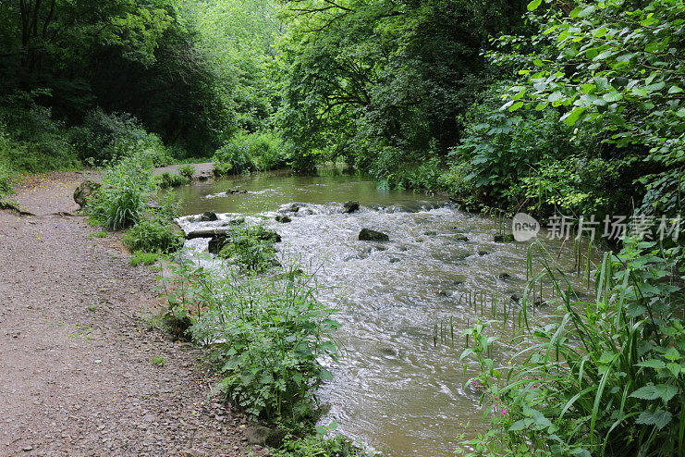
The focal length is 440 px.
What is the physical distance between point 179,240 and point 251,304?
13.2ft

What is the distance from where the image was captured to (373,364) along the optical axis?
427cm

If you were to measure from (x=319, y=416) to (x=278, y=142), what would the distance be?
23.4 metres

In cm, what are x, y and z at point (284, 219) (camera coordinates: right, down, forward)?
(-139, -21, 1059)

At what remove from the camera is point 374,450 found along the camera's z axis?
10.0 ft

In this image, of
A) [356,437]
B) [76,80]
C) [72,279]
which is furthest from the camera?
[76,80]

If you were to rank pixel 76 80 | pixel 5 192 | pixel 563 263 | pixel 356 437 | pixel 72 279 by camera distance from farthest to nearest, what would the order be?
1. pixel 76 80
2. pixel 5 192
3. pixel 563 263
4. pixel 72 279
5. pixel 356 437

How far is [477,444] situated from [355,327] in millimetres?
2789

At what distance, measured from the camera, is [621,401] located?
2170 millimetres

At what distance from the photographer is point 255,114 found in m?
34.4

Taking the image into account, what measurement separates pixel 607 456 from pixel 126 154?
17.0 metres

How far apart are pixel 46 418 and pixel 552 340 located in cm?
299

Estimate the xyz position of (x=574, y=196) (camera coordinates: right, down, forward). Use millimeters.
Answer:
(3579, -492, 6781)

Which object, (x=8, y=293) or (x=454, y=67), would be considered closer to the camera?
(x=8, y=293)

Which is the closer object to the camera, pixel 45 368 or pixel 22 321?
pixel 45 368

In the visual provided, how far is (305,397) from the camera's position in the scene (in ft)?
11.0

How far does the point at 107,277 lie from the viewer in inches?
219

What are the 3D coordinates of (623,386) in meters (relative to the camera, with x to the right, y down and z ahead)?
(1.42, 0.80, 2.22)

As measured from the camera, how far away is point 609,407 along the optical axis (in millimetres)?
2241

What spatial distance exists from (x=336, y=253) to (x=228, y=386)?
4.75 meters

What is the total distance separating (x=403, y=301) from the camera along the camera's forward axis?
5.80 m

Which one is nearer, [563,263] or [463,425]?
[463,425]

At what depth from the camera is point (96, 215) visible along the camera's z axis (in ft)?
27.1
